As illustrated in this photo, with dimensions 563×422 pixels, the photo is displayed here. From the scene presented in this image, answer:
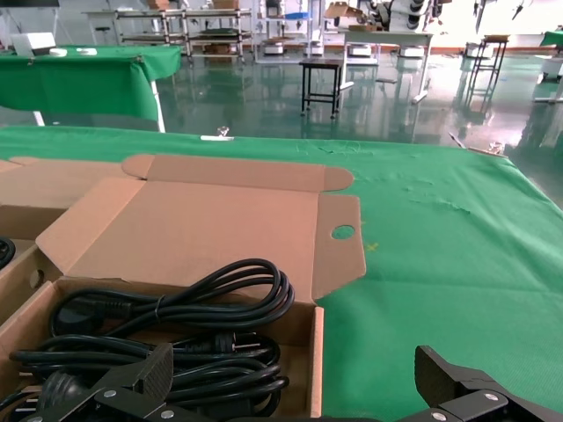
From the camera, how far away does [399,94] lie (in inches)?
141.98

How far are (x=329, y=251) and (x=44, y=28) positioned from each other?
6.764 meters

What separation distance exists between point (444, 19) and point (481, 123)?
1664 millimetres

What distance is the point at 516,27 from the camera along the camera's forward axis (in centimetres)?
426.8

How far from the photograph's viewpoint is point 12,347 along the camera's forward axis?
273 millimetres

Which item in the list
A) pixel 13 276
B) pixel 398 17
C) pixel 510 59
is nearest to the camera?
pixel 13 276

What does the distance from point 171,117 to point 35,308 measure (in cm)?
313.6

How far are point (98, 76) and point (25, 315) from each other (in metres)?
2.116

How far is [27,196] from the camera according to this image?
460 mm

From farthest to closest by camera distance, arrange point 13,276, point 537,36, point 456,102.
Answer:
point 537,36
point 456,102
point 13,276

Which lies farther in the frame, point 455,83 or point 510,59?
point 510,59

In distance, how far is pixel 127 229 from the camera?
1.231 ft

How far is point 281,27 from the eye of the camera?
499.4 cm

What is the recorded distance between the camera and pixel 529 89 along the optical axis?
3685 millimetres

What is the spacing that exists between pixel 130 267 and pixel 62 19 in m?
6.614

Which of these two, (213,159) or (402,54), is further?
(402,54)

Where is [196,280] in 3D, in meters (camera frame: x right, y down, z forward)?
(-0.079, 0.061, 0.313)

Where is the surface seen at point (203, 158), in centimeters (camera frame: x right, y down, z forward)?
(-11.1, -7.6, 48.0)

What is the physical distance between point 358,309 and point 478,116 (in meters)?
3.276

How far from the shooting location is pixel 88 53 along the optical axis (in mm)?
2131

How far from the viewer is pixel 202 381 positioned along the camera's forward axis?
23.2cm

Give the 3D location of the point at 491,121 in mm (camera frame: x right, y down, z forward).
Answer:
(1769, -778, 2904)

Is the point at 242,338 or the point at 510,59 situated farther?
the point at 510,59
